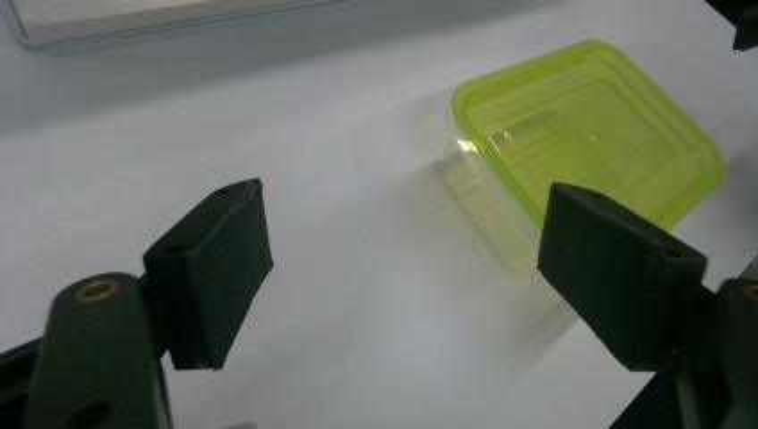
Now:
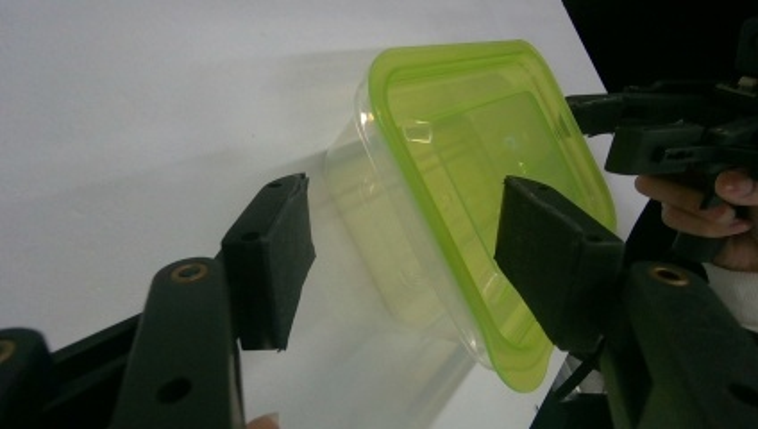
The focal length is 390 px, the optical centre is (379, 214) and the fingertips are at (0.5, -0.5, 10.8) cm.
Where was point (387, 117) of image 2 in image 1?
[471, 130]
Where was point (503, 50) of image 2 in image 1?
[569, 53]
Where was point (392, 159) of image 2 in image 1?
[482, 160]
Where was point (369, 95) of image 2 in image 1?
[454, 117]
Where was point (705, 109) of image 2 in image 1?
out of view
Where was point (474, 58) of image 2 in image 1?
[538, 67]
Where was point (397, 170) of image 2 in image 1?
[488, 167]
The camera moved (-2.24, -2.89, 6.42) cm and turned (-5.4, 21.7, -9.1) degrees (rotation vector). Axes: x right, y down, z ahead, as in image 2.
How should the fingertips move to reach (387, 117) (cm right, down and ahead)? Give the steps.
Match in image 1: (471, 130)
Lens distortion: small
Without the rotation = (471, 130) rotated by (5.4, -21.7, 9.1) degrees = (337, 97)
Parallax in x = 337 - 387 = -50 px
Pixels from centre = 337 - 379 = -42 px
Depth = (focal length * move right - pixels from centre * move ahead) / parallax = (390 * (-2.24) - (-42) * 6.42) / (-50) = (-873.6 - (-269.64)) / (-50) = -603.96 / (-50) = 12.1 cm
Right of the camera = (x - centre x) * depth / focal length = (387 - 379) * 12.1 / 390 = 0.2 cm
Down from the camera = (y - centre y) * depth / focal length = (117 - 214) * 12.1 / 390 = -3.0 cm
Offset = (right, down, depth) - fingertips = (0.2, -3.0, 12.1) - (0.5, -0.5, 10.8) = (-0.3, -2.5, 1.3) cm
Would the fingertips close on that exact spot? no
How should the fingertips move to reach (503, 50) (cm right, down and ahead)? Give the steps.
Match in image 1: (569, 53)
Lens distortion: small
Without the rotation = (569, 53) rotated by (5.4, -21.7, 9.1) degrees = (436, 48)
Parallax in x = 436 - 503 = -67 px
Pixels from centre = 436 - 379 = 57 px
Depth = (focal length * move right - pixels from centre * move ahead) / parallax = (390 * (-2.24) - 57 * 6.42) / (-67) = (-873.6 - 365.94) / (-67) = -1239.54 / (-67) = 18.5 cm
Right of the camera = (x - centre x) * depth / focal length = (503 - 379) * 18.5 / 390 = 5.9 cm
Down from the camera = (y - centre y) * depth / focal length = (50 - 214) * 18.5 / 390 = -7.8 cm
Offset = (right, down, depth) - fingertips = (5.9, -7.8, 18.5) - (0.5, -0.5, 10.8) = (5.4, -7.3, 7.7) cm
Would the fingertips close on that exact spot? no
